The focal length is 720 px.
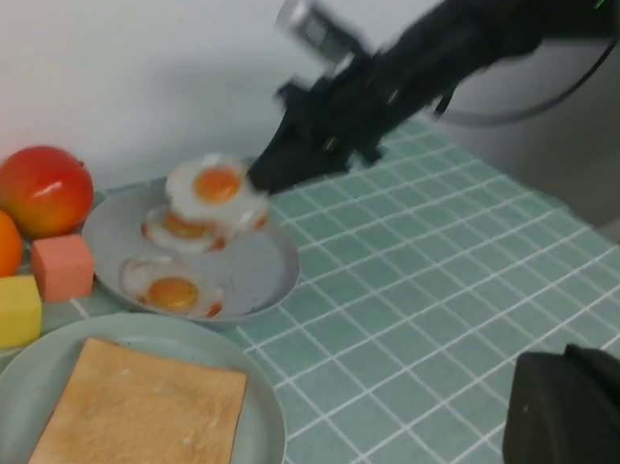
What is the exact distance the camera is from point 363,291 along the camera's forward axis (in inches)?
26.24

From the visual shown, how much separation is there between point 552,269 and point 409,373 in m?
0.281

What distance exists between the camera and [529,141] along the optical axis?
1.384 m

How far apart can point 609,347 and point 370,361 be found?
256 millimetres

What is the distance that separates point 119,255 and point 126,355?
139 mm

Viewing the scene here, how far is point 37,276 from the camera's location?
534 mm

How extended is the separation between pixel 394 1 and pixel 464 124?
0.394 meters

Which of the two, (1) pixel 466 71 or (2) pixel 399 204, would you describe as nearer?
(1) pixel 466 71

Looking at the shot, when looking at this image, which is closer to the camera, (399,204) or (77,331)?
(77,331)

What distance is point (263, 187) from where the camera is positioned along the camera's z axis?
0.572 metres

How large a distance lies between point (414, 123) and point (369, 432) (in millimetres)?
605

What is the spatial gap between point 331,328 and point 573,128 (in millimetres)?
1071

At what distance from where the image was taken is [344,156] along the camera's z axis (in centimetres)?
54.8

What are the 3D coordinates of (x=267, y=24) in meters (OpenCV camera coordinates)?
(-0.041, -0.201, 0.695)

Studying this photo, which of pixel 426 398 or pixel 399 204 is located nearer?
pixel 426 398

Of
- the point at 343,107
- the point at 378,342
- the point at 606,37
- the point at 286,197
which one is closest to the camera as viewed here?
the point at 606,37

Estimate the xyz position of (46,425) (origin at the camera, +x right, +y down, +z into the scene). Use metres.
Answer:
(-0.155, 0.114, 0.421)

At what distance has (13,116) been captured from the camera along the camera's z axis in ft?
1.831

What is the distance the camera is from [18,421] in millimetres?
440

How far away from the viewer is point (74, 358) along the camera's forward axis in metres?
0.488

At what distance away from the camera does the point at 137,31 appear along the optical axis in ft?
1.947

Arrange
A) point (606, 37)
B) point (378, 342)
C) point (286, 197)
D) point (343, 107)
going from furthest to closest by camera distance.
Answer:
point (286, 197) → point (378, 342) → point (343, 107) → point (606, 37)

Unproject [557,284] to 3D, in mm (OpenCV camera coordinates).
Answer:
(257, 55, 766)
